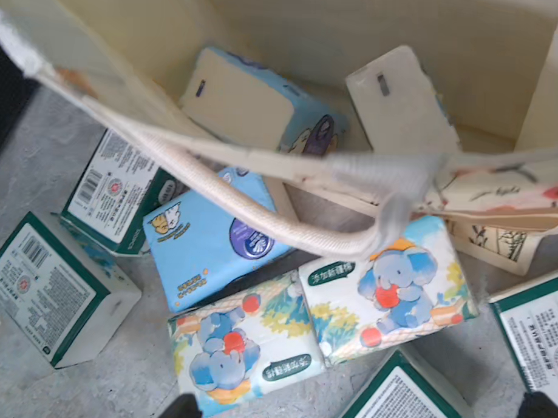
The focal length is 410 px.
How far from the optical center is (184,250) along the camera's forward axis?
1.392ft

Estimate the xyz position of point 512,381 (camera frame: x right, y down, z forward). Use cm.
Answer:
(21.7, 14.9, 35.5)

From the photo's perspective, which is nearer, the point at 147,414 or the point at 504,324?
the point at 504,324

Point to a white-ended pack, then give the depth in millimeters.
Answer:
[401, 106], 257 millimeters

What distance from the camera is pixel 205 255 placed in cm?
41.6

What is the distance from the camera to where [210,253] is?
414mm

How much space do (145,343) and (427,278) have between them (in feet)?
1.059

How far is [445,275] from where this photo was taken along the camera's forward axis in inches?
13.08

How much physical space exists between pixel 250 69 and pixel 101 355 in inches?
14.10

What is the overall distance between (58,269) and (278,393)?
25.7 centimetres

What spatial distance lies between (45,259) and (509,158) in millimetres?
483

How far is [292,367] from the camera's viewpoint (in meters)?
0.370

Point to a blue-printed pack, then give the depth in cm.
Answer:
[257,99], 32.8 cm

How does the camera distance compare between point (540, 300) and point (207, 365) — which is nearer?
point (540, 300)

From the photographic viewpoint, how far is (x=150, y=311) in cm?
49.8

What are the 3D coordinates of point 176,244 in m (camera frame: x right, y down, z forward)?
(-0.095, 0.031, 0.428)

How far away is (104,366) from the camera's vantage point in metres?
0.510

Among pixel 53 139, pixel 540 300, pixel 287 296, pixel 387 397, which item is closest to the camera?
pixel 540 300

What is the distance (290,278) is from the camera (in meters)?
0.383
